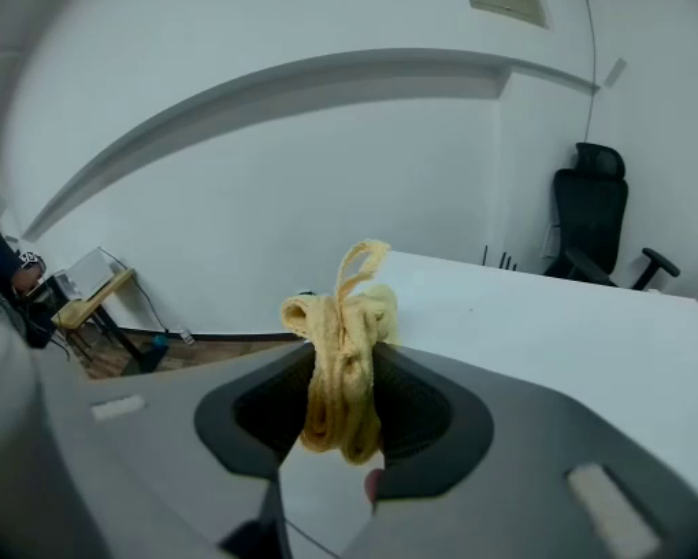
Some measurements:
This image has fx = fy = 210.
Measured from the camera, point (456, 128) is 71.1 cm away.
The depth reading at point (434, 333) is 17.2 cm.
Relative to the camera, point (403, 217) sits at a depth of 96.6 cm.
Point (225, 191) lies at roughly 86.7 cm from the camera.
